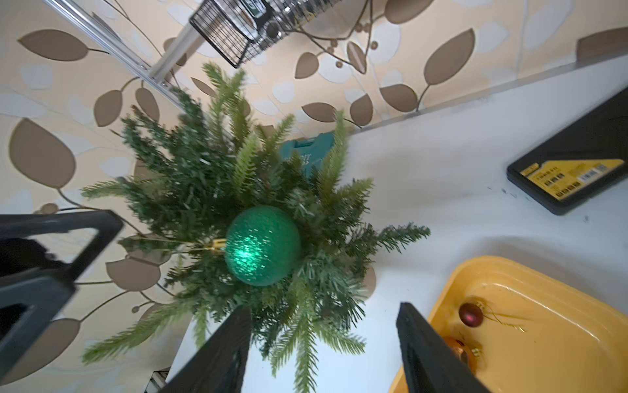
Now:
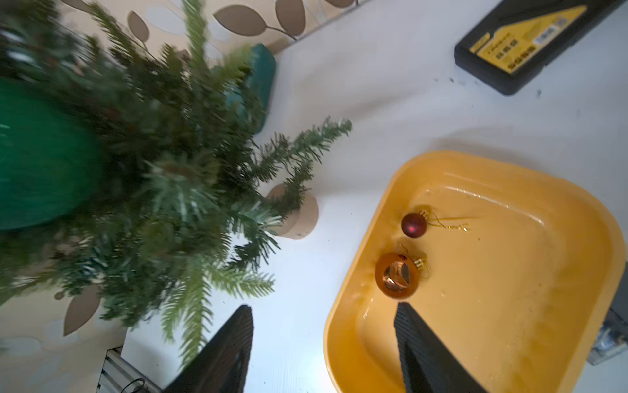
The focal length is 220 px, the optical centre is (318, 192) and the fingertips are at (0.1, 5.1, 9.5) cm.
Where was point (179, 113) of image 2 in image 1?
[327, 217]
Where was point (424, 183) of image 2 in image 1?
[479, 278]
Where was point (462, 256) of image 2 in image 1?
[519, 354]
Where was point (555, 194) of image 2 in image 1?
[608, 318]
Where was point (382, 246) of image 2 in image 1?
[440, 329]
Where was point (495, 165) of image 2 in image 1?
[548, 280]
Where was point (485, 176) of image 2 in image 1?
[539, 285]
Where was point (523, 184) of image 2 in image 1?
[576, 301]
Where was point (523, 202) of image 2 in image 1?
[577, 316]
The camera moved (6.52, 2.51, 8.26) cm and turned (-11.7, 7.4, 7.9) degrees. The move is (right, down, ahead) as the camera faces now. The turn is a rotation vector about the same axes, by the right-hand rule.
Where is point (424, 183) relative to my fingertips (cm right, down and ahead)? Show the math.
Match in image 1: (479, 278)
Lens distortion: small, but non-square pixels can throw off triangulation
Depth by eye ≈ 26.6 cm
Right of the camera = (x − centre x) × depth ÷ focal length = (424 − 318) × 26.6 ÷ 220 = 12.8 cm
Down from the camera = (y − centre y) × depth ÷ focal length = (183 − 192) × 26.6 ÷ 220 = -1.1 cm
Offset = (right, down, depth) − fingertips = (12.8, -1.1, 26.6) − (0.1, 5.1, 9.5) = (12.7, -6.2, 17.1) cm
Would closing now pinch that exact spot? no
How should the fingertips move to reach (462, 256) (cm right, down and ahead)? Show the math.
Match in image 1: (519, 354)
Lens distortion: small
Corrected for the turn = (519, 354) rotated by (11.7, -7.4, -7.9) degrees = (469, 261)
Disparity in x = 469 − 462 = 7 px, too small to triangulate
Depth by eye ≈ 23.8 cm
Right of the camera ≈ 15.5 cm
Down from the camera ≈ 6.4 cm
Offset = (right, down, depth) − fingertips = (15.5, 6.4, 23.8) − (0.1, 5.1, 9.5) = (15.4, 1.3, 14.3) cm
Would closing now pinch that exact spot? no
